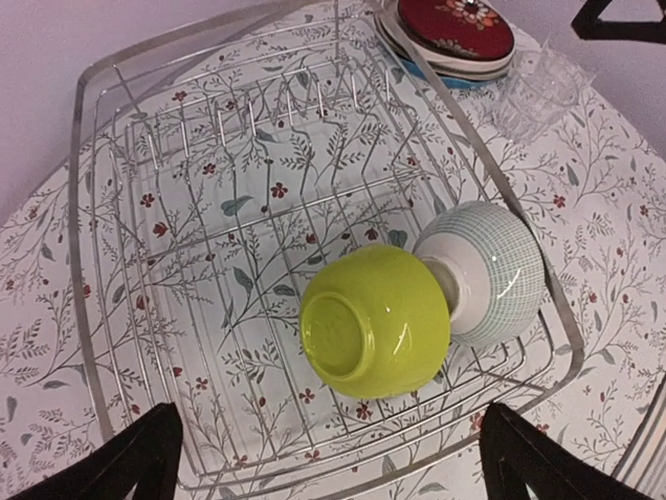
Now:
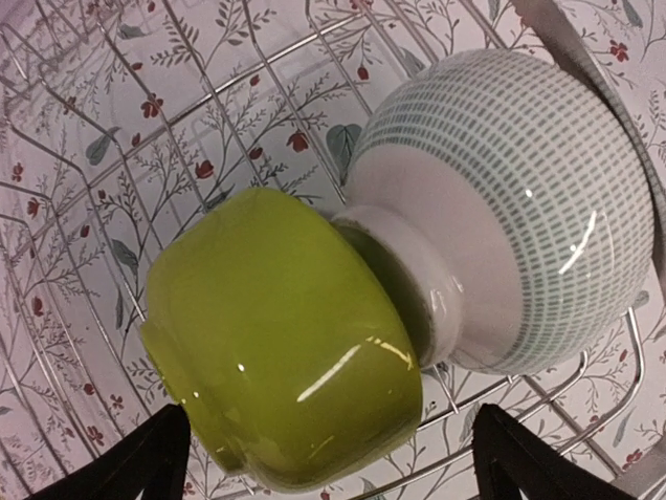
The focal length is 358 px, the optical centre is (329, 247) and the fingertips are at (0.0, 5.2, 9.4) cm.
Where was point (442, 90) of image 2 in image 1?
[464, 215]
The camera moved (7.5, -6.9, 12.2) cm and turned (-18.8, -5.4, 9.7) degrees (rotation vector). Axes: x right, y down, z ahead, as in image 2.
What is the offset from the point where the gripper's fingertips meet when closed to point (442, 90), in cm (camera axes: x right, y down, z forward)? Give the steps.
In image 1: (464, 215)
Lens distortion: too large to triangulate
Depth by eye ≈ 8.0 cm
Right of the camera ≈ 2.8 cm
Down from the camera ≈ -3.8 cm
Offset = (right, down, depth) - fingertips = (2.8, -3.8, 8.0) - (0.0, 5.2, 9.4) = (2.8, -9.0, -1.4) cm
If I closed now, would that point be between the fingertips? no
